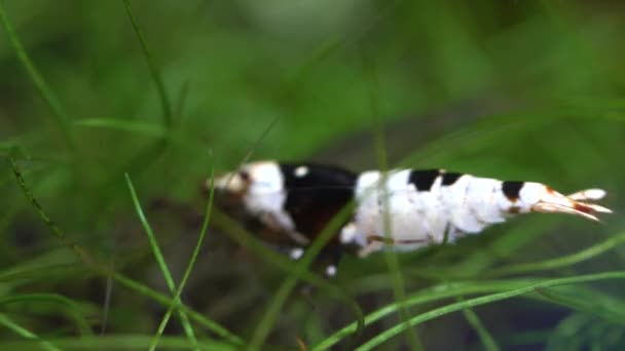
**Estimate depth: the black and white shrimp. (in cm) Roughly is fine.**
about 6 centimetres

